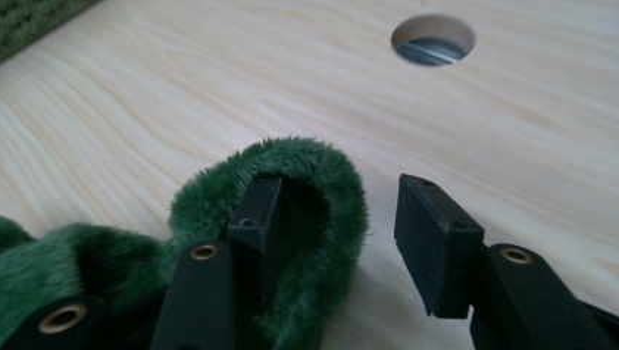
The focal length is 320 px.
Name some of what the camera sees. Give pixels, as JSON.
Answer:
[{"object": "green fleece cloth", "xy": [321, 181]}]

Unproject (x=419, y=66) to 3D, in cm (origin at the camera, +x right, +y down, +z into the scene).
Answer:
(6.3, -6.2, 18.3)

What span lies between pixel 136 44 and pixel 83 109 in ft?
0.214

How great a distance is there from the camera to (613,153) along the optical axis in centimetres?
13.9

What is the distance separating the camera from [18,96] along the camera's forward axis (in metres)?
0.239

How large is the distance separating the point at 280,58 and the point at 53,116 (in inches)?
6.46

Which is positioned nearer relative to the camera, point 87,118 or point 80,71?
point 87,118

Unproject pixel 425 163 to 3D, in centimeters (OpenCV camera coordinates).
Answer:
(5.6, -0.5, 15.3)

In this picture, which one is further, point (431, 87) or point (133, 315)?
point (431, 87)

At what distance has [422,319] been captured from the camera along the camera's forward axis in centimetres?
12.2

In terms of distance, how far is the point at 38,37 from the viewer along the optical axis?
0.896 ft

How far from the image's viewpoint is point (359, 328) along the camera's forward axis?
0.124m

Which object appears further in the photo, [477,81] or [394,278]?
[477,81]

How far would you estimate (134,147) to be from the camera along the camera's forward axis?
0.192 metres

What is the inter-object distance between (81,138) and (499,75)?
25.3 cm

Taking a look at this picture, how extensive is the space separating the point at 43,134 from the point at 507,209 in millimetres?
279

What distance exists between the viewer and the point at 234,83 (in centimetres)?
20.4

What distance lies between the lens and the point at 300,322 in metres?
0.111
